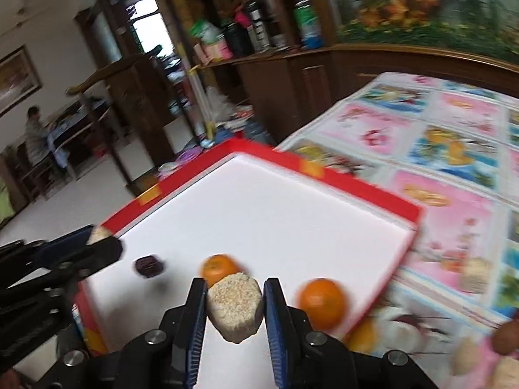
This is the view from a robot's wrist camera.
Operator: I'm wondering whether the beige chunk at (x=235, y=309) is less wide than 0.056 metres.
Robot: yes
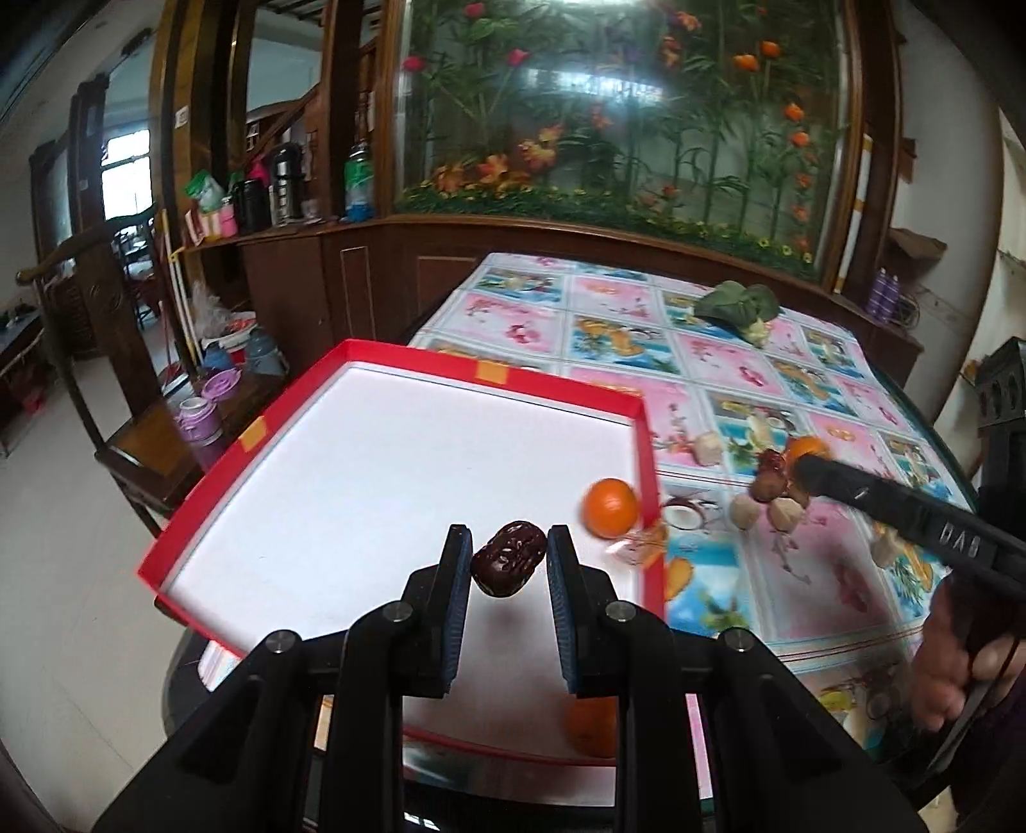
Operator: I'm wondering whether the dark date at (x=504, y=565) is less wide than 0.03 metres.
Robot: yes
